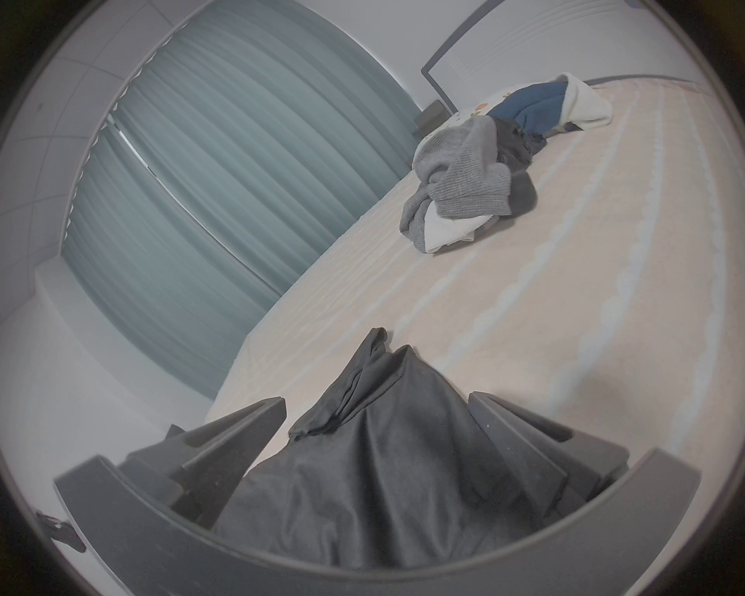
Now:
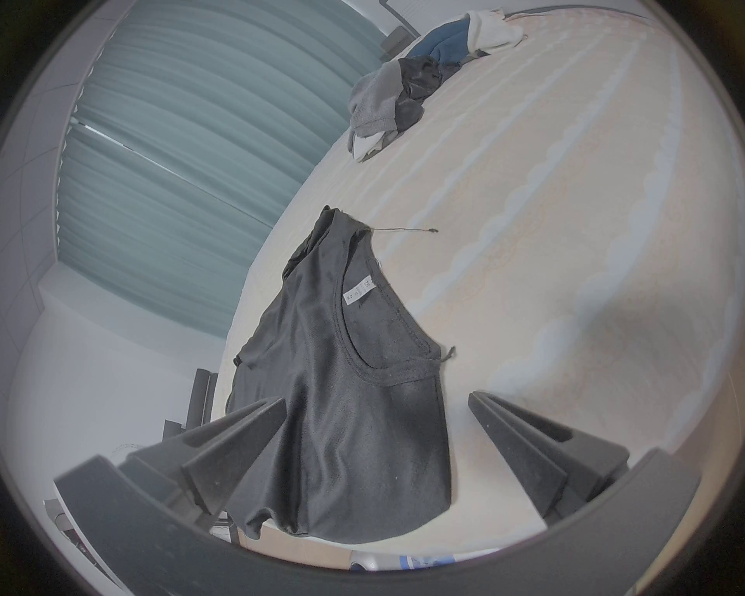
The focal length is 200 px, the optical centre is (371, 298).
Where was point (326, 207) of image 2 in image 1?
[379, 333]
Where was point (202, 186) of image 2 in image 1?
[216, 235]
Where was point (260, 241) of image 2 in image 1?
[266, 307]
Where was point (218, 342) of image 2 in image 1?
[204, 401]
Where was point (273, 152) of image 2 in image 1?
[295, 215]
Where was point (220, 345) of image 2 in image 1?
[206, 404]
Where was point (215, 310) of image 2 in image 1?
[205, 367]
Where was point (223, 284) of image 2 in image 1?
[218, 343]
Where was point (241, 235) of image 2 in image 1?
[247, 296]
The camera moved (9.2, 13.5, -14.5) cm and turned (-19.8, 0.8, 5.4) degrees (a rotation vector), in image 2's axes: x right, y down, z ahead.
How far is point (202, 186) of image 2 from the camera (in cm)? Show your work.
In image 1: (216, 235)
Lens distortion: too large to triangulate
Depth ≈ 108.5 cm
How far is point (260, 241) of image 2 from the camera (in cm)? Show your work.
In image 1: (266, 307)
Lens distortion: too large to triangulate
Depth ≈ 153.5 cm
